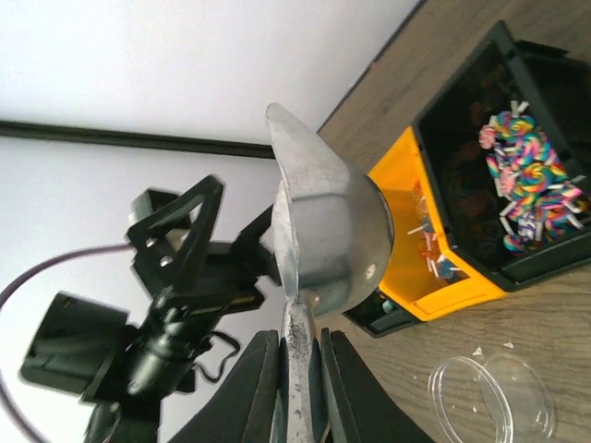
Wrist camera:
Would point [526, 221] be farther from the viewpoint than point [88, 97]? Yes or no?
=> no
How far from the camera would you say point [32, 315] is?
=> 71.5 cm
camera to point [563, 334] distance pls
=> 29.2 cm
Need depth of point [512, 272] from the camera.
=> 29.4 cm
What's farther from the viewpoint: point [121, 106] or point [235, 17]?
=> point [121, 106]
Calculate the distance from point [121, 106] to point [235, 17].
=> 35.2 cm
